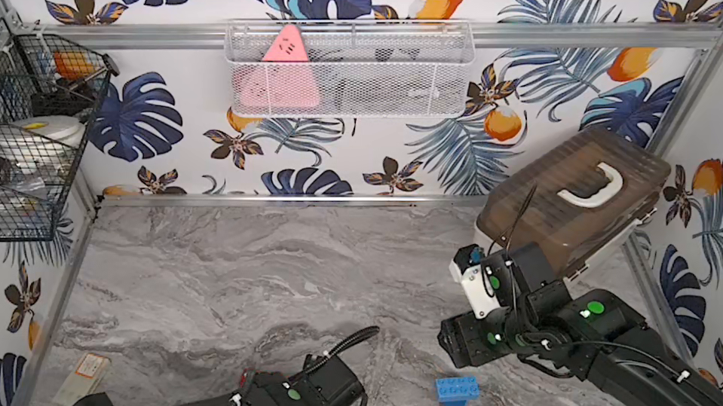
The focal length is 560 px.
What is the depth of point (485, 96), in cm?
107.9
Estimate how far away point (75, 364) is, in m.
0.97
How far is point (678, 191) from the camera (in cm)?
109.1
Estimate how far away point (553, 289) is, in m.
0.60
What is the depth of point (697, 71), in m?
0.99
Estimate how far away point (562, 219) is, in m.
0.91
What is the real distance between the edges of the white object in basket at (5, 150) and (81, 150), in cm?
11.0
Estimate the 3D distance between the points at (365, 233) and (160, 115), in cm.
47.7
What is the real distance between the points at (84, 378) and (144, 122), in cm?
50.7
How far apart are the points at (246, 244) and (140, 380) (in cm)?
34.5
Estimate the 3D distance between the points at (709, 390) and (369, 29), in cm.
73.6
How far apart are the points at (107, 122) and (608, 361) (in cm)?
99.7
